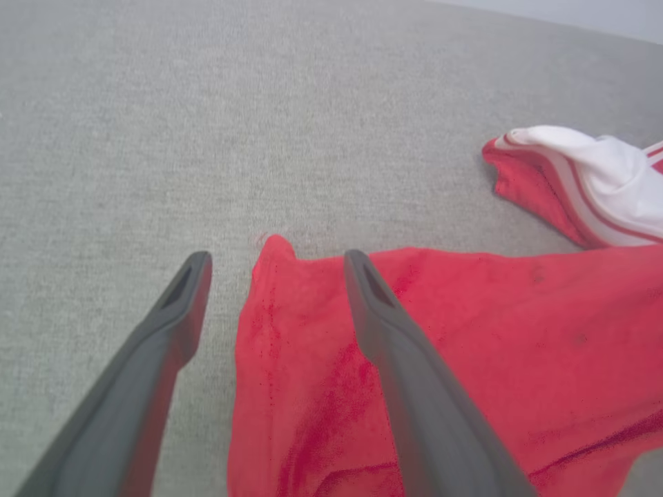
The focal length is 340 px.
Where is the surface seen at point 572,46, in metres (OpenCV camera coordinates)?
(0.261, -0.220, 0.378)

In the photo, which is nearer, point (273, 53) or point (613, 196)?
point (613, 196)

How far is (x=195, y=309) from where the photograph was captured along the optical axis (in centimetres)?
8.1

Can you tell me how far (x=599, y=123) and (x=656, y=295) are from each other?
0.200 m

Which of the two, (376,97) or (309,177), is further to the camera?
(376,97)

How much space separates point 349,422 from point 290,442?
2.6 cm

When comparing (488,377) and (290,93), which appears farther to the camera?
(290,93)

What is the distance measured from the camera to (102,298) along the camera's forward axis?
15.2cm

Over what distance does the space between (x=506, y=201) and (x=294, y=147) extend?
5.60 inches

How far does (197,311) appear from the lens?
3.28 inches

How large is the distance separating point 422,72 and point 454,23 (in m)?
0.120

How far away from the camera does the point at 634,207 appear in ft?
0.656

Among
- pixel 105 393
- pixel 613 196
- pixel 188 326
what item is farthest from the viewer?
pixel 613 196

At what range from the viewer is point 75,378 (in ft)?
0.452

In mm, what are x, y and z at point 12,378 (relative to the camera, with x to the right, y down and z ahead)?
(-143, 59, 131)

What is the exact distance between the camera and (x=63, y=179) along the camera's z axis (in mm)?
172

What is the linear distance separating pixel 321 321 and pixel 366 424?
0.045 metres

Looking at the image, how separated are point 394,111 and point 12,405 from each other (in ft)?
0.916

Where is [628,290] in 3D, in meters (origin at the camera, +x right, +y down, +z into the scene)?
(0.132, 0.019, 0.162)

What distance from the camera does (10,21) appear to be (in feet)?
0.768

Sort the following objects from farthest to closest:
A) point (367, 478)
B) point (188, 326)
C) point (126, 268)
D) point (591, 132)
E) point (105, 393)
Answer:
point (591, 132)
point (126, 268)
point (367, 478)
point (188, 326)
point (105, 393)

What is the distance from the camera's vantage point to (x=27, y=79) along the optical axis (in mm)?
202

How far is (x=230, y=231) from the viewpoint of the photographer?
180 millimetres
